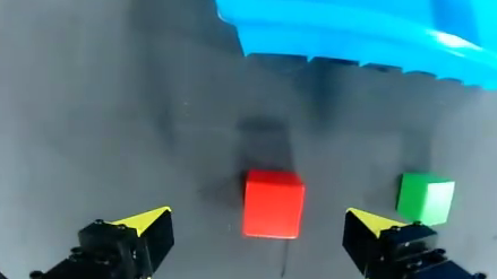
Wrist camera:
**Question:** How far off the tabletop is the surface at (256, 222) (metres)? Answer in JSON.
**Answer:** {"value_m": 0.027}

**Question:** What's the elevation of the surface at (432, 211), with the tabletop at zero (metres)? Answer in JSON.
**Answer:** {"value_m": 0.029}

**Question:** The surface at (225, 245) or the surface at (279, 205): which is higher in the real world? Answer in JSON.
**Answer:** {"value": "surface at (279, 205)"}

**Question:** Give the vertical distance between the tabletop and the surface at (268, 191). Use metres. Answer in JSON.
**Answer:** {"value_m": 0.026}

